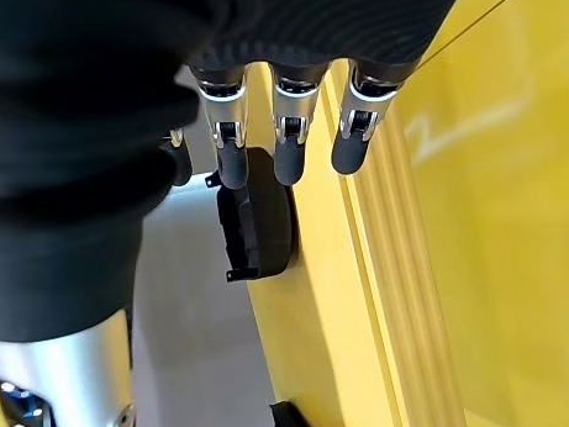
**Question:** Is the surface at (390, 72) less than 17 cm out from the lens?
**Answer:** yes

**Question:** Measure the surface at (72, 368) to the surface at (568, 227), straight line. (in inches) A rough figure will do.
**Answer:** 19 in

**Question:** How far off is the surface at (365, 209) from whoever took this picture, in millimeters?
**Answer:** 208 mm

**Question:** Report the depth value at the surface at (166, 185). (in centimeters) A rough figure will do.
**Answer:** 6 cm

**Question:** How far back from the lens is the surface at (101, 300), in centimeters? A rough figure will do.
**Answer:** 6 cm

